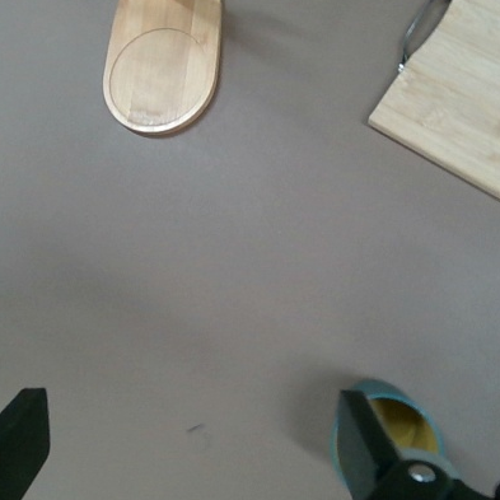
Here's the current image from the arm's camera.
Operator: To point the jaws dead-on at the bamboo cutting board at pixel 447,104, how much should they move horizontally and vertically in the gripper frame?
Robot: right: 22.8 cm, up: 15.8 cm
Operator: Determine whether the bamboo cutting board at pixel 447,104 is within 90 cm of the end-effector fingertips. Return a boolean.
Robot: true
